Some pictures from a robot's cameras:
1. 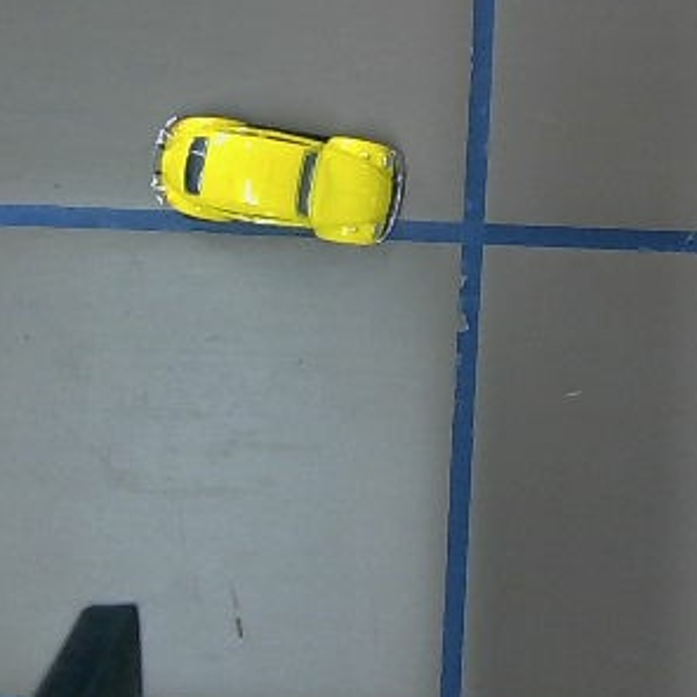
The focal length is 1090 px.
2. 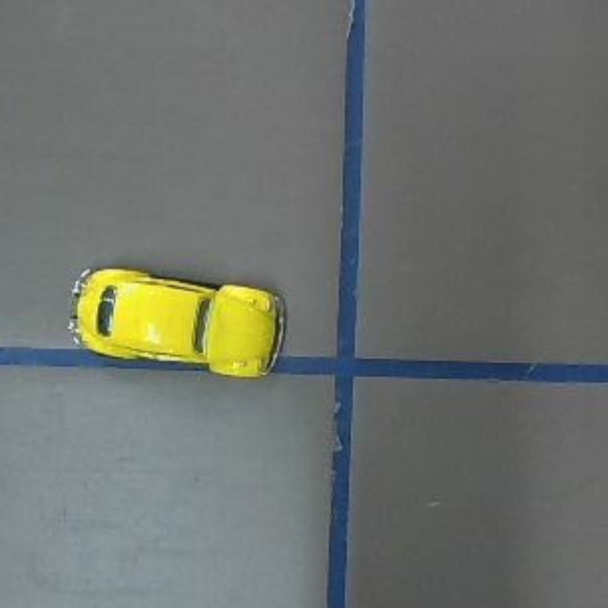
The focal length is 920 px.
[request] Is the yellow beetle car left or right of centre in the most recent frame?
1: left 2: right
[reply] 1
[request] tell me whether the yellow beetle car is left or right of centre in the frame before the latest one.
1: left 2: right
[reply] 1
